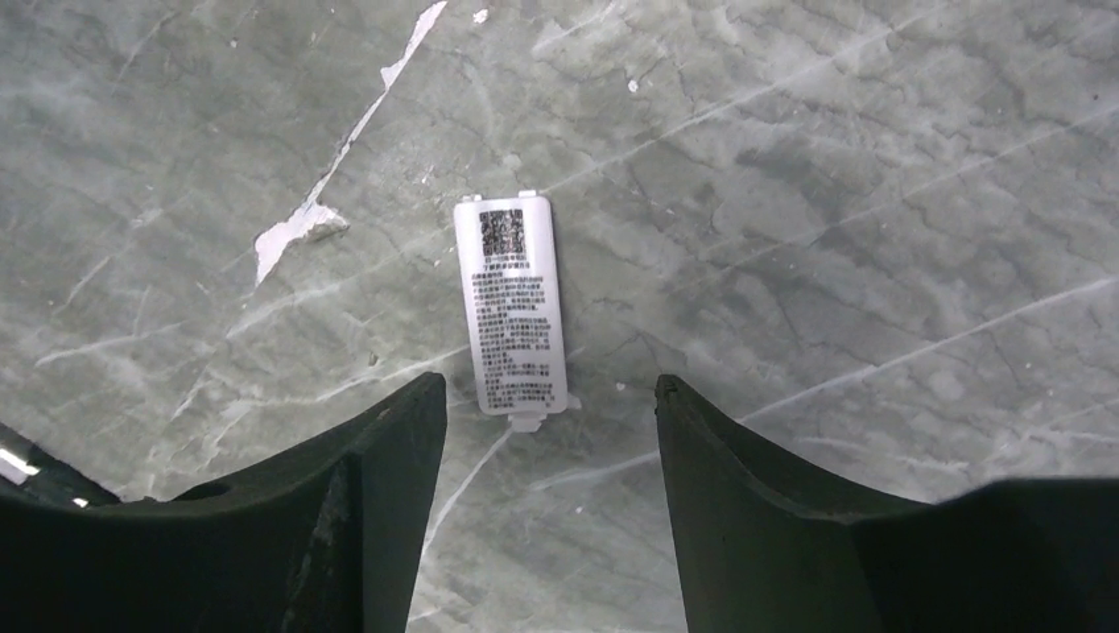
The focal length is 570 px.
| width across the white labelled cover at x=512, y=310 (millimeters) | 25 |
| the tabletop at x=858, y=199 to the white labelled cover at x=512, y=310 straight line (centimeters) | 9 |
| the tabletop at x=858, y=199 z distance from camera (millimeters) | 132 |
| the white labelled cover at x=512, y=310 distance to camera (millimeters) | 148 |
